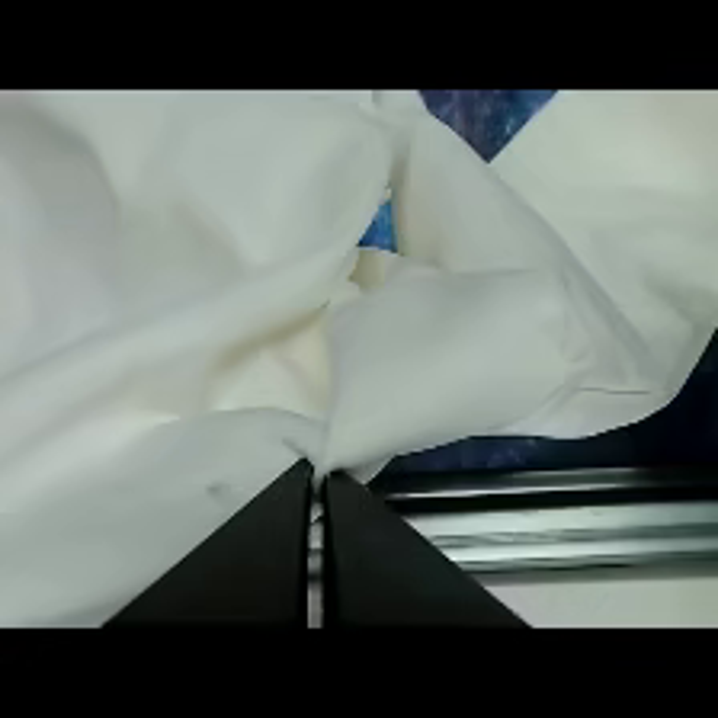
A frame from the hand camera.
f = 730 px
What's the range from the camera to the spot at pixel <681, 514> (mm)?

445 mm.

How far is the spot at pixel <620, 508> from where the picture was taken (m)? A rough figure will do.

0.45 m.

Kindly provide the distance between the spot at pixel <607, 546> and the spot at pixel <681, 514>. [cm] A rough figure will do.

5 cm.

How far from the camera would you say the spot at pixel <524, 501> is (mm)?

452 mm.

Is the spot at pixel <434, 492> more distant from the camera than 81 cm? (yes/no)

No.

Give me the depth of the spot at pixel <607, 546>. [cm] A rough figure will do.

45 cm.

